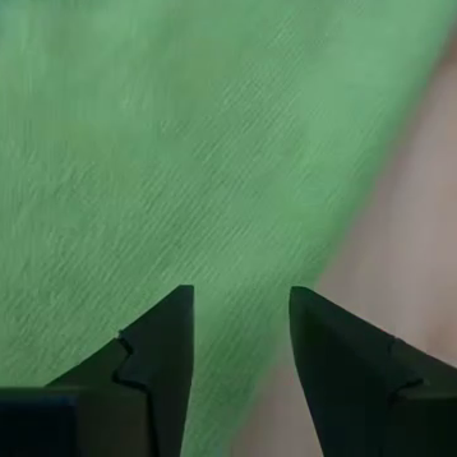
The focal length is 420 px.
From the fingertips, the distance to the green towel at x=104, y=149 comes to 0.070 m.
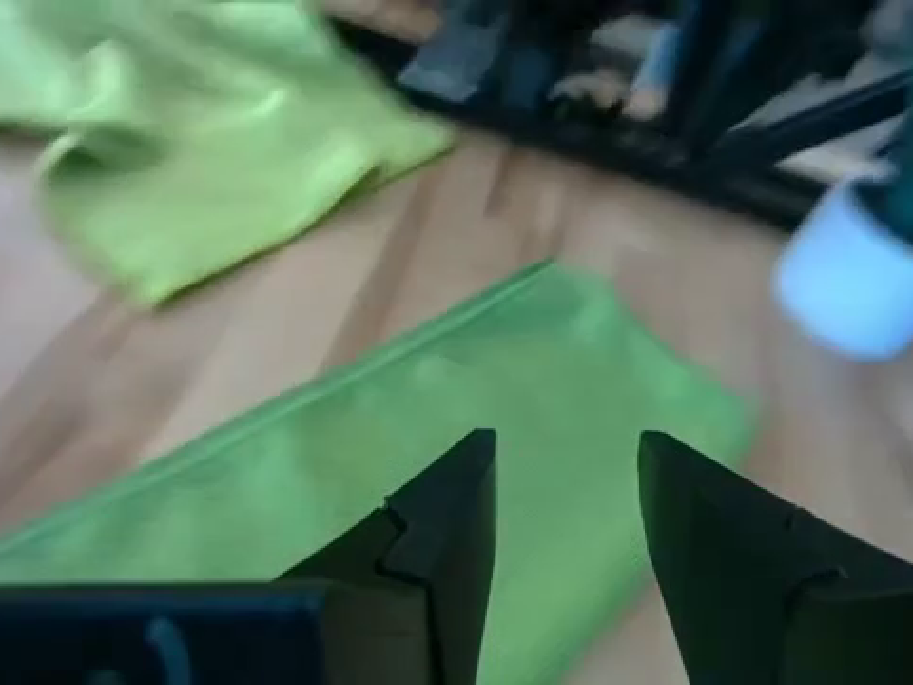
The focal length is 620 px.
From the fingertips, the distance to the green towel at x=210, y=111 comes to 0.352 m.
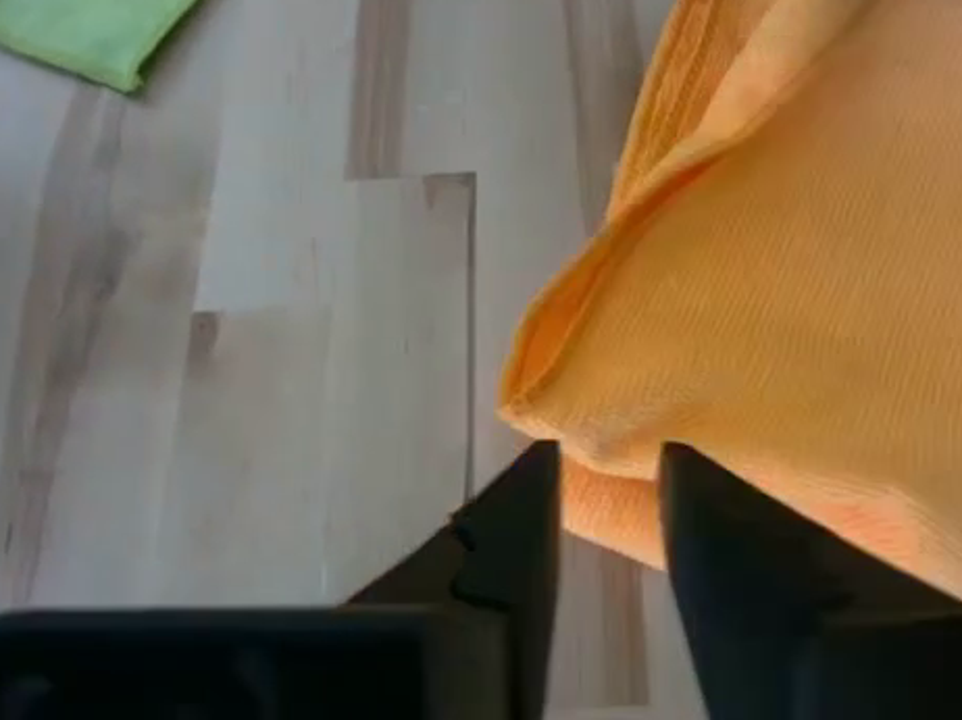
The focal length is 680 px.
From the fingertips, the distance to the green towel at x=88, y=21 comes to 0.261 m.
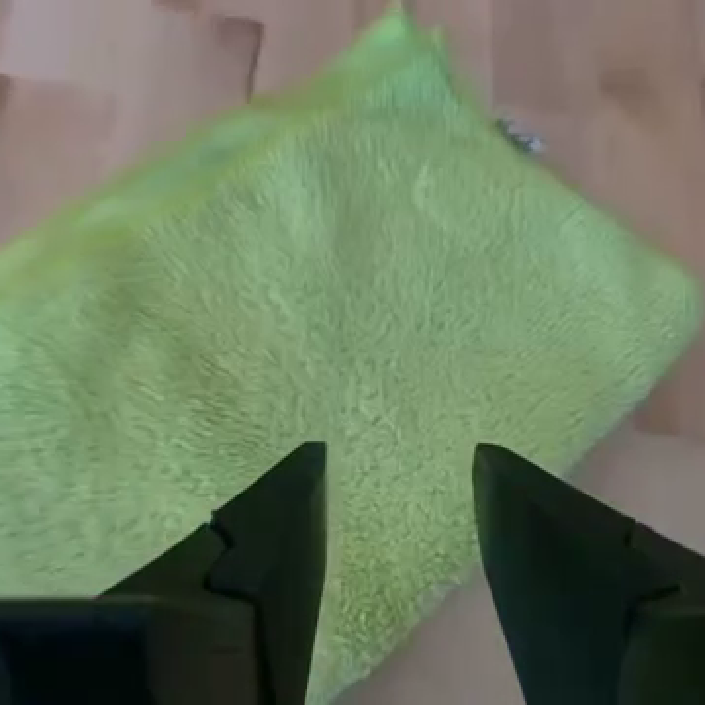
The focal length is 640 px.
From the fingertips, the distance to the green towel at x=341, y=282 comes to 0.100 m.
